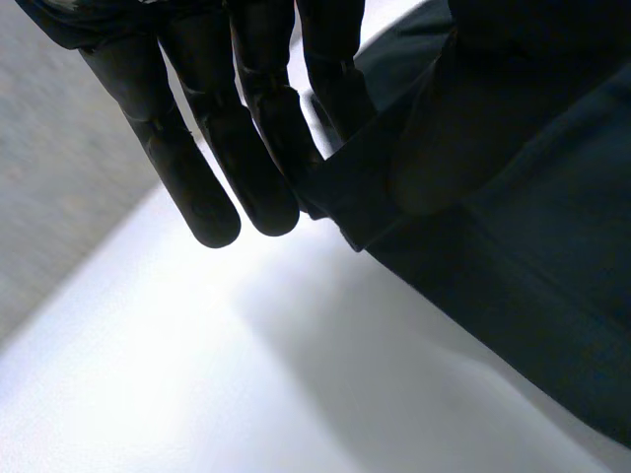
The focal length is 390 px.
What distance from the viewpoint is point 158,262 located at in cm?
39.6

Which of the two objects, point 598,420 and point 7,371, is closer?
point 598,420

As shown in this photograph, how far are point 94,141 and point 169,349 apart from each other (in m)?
0.372

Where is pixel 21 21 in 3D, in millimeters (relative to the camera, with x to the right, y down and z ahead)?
(-344, -255, 449)

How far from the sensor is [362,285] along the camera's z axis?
22.1 centimetres

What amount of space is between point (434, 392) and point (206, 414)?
0.135 metres

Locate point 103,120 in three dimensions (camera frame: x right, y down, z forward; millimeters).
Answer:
(-289, -162, 520)

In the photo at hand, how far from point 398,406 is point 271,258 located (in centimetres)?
15.0

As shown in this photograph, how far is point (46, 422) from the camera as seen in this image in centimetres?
32.4

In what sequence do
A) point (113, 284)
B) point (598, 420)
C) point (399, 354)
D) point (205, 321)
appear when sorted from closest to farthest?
point (598, 420), point (399, 354), point (205, 321), point (113, 284)

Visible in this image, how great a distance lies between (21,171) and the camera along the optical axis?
485 millimetres

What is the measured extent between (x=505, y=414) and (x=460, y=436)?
19 millimetres

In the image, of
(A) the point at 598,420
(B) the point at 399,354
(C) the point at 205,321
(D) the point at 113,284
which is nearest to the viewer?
(A) the point at 598,420

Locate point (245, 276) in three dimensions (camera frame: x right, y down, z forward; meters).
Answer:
(-0.053, 0.027, 0.290)

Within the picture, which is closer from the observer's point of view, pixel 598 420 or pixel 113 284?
pixel 598 420

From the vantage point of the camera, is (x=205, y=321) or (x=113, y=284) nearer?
(x=205, y=321)

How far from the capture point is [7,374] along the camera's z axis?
452 millimetres

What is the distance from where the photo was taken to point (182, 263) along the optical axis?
1.189ft

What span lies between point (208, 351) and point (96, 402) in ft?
0.391

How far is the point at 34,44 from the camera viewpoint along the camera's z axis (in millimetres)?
460

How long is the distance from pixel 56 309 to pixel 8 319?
88 mm

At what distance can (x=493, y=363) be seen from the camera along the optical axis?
0.516ft

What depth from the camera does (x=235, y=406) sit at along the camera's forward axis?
216 mm
